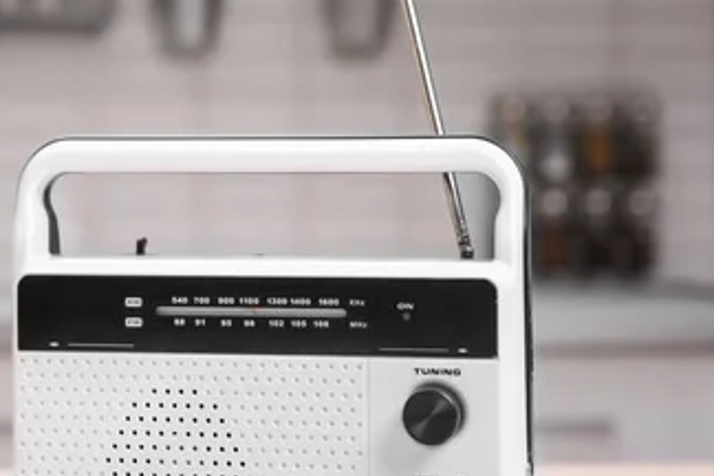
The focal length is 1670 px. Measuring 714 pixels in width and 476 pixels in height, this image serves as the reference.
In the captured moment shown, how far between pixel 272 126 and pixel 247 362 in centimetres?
200

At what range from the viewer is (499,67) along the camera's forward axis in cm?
291

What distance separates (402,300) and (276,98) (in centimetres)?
202

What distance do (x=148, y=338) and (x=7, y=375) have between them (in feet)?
4.84

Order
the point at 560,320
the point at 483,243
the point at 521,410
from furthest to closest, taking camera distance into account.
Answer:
the point at 483,243 > the point at 560,320 > the point at 521,410

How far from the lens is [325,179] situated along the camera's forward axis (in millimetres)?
2881

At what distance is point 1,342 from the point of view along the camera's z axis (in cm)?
229

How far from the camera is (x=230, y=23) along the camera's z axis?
2864 mm

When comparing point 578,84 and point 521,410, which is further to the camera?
point 578,84

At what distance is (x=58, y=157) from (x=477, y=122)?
2016 millimetres

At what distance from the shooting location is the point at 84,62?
2862mm

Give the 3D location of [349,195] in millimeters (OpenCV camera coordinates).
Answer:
(-13, -74, 2889)

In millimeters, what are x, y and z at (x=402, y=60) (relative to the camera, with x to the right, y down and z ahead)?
(78, -308, 2894)

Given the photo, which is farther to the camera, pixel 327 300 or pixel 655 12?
pixel 655 12

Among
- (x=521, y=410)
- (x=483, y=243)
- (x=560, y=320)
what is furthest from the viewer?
(x=483, y=243)

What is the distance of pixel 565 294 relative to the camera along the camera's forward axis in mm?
2618

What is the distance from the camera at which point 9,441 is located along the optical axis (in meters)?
2.30

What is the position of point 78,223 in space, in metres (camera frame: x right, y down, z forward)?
(-0.48, -0.02, 2.86)

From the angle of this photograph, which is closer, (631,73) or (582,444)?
(582,444)

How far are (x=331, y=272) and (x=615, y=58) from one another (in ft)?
6.94

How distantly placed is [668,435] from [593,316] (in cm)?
20

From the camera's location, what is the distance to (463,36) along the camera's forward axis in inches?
114

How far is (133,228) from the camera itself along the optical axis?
2.88m
